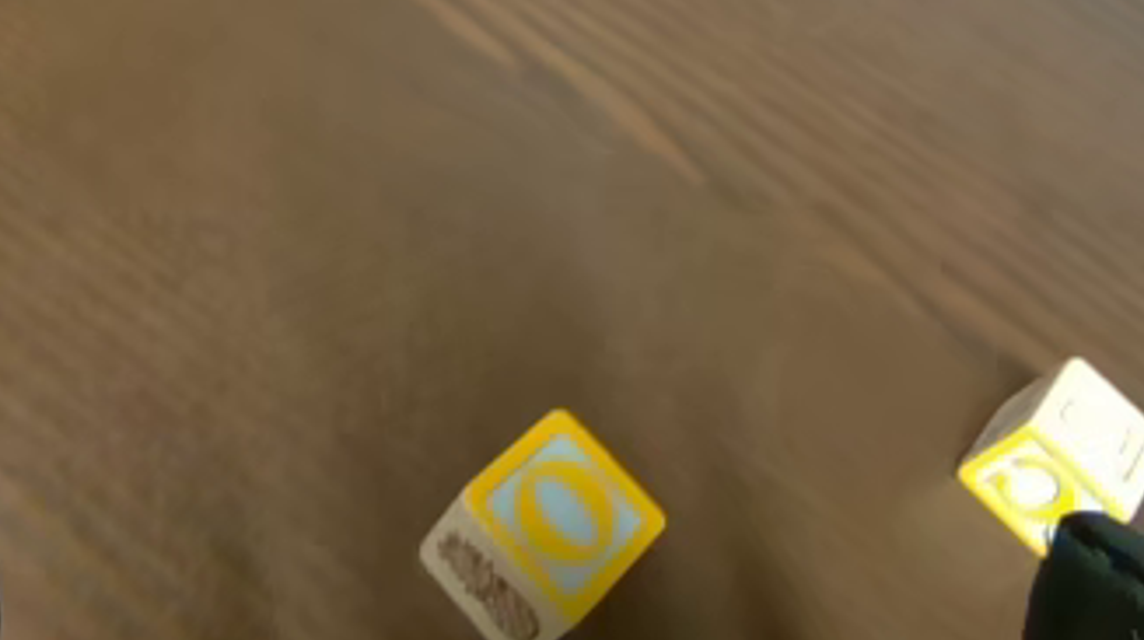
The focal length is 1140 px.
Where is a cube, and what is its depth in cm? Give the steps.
Pixel: (551, 522)
Opposite edges: (466, 610), (615, 462)
Apparent size = √((615 - 466)² + (610 - 462)²) = 210 px
Actual size ≈ 3.9 cm
Distance from the camera = focal length · actual size / apparent size = 1140 · 3.9 / 210 = 21.2 cm
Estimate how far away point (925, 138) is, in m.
0.353
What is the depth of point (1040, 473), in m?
0.259
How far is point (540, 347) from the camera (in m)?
0.259
